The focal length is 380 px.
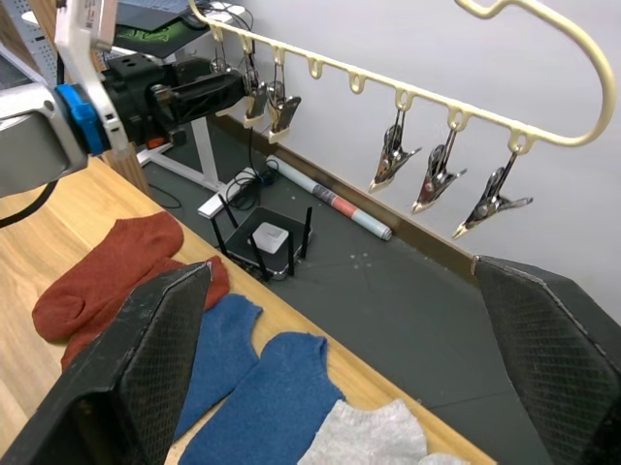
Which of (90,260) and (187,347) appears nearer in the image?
(187,347)

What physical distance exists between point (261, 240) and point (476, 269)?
1182 millimetres

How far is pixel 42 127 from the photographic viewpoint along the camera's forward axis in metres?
0.243

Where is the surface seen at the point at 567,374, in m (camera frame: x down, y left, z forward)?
(0.027, -0.047, 0.068)

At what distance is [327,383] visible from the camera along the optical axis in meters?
0.368

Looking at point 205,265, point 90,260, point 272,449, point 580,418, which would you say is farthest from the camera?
point 90,260

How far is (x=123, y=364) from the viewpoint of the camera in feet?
0.198

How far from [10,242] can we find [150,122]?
1.191 feet

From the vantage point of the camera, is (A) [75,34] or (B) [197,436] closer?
(A) [75,34]

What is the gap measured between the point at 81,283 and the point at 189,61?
0.987 ft

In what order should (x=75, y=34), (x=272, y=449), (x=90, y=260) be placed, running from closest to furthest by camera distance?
(x=75, y=34) < (x=272, y=449) < (x=90, y=260)

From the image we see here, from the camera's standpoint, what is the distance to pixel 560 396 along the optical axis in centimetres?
7.0

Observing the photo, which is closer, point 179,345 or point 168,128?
point 179,345

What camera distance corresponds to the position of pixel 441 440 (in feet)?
1.105

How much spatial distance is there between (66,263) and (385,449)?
1.395ft

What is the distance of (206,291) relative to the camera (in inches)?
4.06

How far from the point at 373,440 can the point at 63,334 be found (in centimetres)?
32.9

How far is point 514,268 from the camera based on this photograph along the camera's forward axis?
0.089 m

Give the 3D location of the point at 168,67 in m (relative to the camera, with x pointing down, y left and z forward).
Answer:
(-0.118, 0.105, 0.275)

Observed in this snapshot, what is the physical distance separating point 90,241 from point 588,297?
21.48 inches

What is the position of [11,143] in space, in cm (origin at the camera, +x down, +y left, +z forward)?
(-5.2, 18.6, 23.1)

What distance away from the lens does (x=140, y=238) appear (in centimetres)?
48.6

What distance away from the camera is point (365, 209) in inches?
55.77
